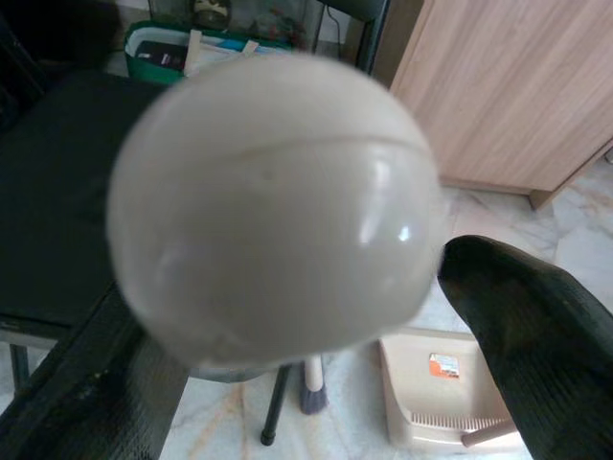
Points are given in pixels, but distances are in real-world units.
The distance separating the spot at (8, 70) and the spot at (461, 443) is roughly 86.2 centimeters.
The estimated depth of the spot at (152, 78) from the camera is 79.0 centimeters.
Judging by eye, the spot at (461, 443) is 66.8 centimeters from the camera.
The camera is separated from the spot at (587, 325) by 6.1 centimeters.
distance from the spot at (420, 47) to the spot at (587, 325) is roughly 76.4 centimeters
